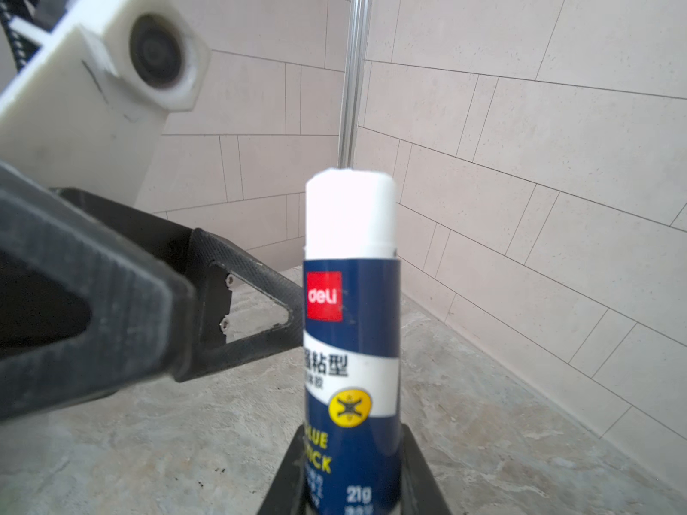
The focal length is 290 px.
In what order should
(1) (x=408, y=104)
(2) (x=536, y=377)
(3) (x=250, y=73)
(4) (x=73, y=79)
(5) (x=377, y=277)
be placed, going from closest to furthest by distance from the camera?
(5) (x=377, y=277), (4) (x=73, y=79), (2) (x=536, y=377), (3) (x=250, y=73), (1) (x=408, y=104)

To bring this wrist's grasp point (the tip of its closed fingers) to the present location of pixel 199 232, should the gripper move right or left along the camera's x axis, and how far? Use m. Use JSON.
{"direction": "left", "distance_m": 0.070}

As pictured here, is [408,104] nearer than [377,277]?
No

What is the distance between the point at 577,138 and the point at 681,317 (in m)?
0.28

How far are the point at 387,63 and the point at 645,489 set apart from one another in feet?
2.83

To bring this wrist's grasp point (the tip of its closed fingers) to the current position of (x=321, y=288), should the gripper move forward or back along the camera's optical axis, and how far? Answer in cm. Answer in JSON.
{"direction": "back", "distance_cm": 2.7}

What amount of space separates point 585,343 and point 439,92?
0.51m

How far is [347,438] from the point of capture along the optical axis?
0.06 metres

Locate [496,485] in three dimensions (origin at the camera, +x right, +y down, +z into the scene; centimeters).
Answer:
(21.9, 30.5, 38.2)

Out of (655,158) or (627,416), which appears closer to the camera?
(655,158)

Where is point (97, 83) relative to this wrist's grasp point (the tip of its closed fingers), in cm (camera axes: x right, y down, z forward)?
(-8.6, -11.2, 1.5)

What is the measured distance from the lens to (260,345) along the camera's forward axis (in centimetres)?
11.5

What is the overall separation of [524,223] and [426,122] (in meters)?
0.28

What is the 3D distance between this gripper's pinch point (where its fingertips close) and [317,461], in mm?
34

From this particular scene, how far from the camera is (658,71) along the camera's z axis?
0.36 metres

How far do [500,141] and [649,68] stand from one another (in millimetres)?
188

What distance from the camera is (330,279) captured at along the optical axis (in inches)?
2.47

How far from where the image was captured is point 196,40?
0.425ft

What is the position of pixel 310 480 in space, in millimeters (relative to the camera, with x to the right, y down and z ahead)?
(-7, 47, 63)

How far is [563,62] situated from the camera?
1.415 feet

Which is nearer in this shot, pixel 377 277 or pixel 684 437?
pixel 377 277

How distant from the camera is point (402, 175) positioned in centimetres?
70.1

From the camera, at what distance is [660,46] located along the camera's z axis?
1.172ft

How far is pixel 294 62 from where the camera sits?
2.147ft

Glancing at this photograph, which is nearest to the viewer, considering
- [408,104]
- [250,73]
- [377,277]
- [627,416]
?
[377,277]

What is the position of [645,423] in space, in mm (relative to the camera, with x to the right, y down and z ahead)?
(487, 250, 426)

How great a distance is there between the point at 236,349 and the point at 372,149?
28.03 inches
